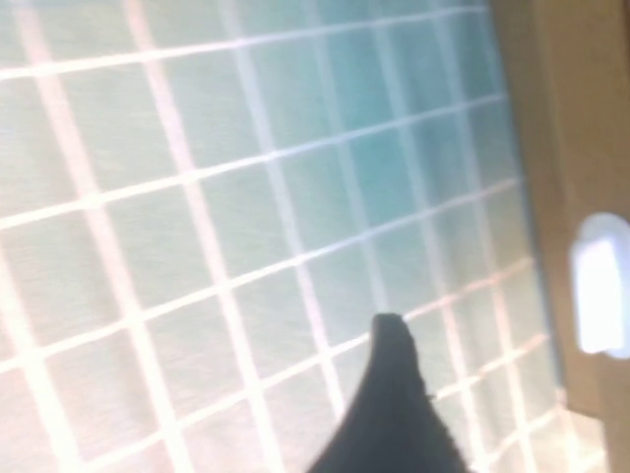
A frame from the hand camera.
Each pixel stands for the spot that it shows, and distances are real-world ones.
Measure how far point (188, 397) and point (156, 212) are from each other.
approx. 7.9 cm

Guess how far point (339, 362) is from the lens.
approx. 28.7 cm

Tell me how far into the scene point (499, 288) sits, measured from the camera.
approx. 34.1 cm

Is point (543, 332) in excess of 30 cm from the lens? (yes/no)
yes

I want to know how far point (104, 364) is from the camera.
approx. 23.3 cm

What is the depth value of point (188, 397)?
approx. 25.0 cm

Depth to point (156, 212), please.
approx. 24.2 cm

